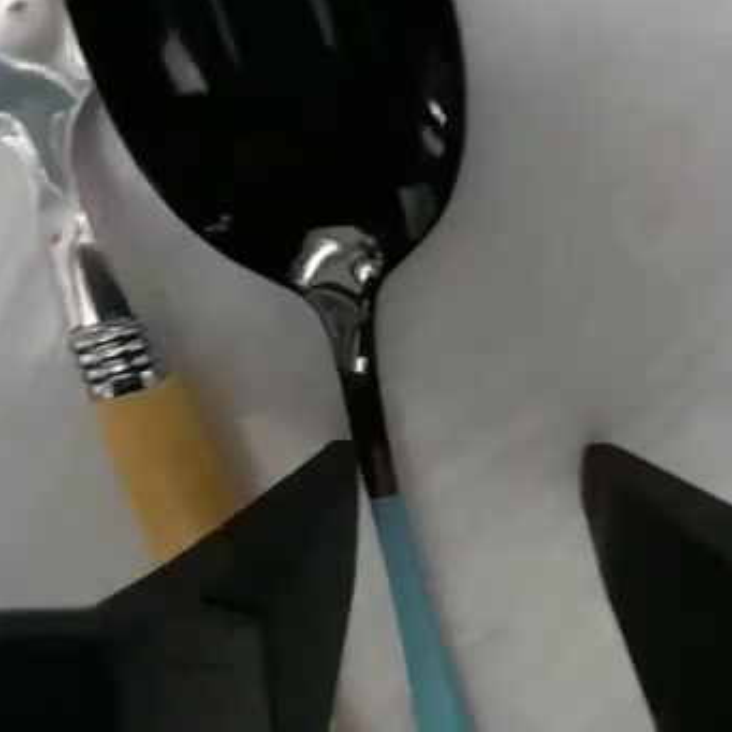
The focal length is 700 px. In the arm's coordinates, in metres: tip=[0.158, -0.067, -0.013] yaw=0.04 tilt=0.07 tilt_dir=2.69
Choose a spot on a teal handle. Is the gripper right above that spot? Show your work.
Teal handle: at (436, 692)
Spot straight below the gripper: (475, 443)
Error right in the picture: about -0.006 m
Error up in the picture: about -0.050 m
Picture right, in the arm's axes = (cos(yaw), sin(yaw)) = (cos(0.04), sin(0.04)) = (0.999, 0.040)
Picture up, in the arm's axes = (-sin(yaw), cos(yaw)) = (-0.040, 0.999)
Move = error right * picture right + error up * picture up = -0.006 * (0.999, 0.040) + (-0.050) * (-0.040, 0.999) = (-0.004, -0.050) m
Goal = tip + move = (0.158, -0.067) + (-0.004, -0.050) = (0.154, -0.117) m
Length of the move = sqrt((-0.004)^2 + (-0.050)^2) = 0.050 m
Lined up (within 0.02 m)? 0.050 >= 0.02, so no
